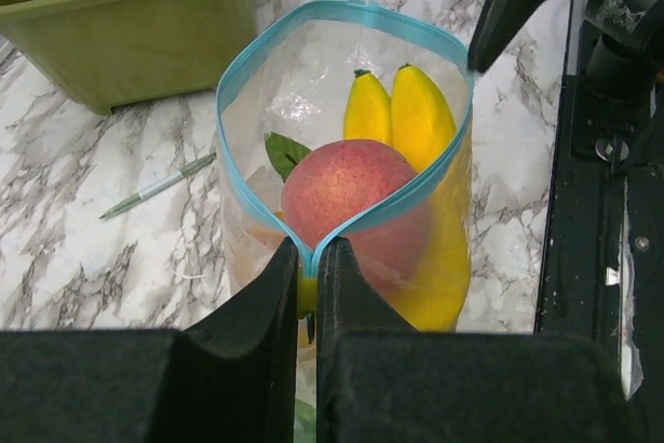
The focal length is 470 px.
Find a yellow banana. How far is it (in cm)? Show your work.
Position in the image: (366, 119)
Edge pixels: (348, 103), (390, 109)
Size in the image = √((390 - 348)² + (109 - 103)²) = 42 px
Actual size ≈ 2.3 cm
Depth = focal length · actual size / size in the image = 470 · 2.3 / 42 = 25.7 cm
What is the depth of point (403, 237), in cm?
17.2
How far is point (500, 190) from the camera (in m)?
0.449
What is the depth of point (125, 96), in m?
0.526
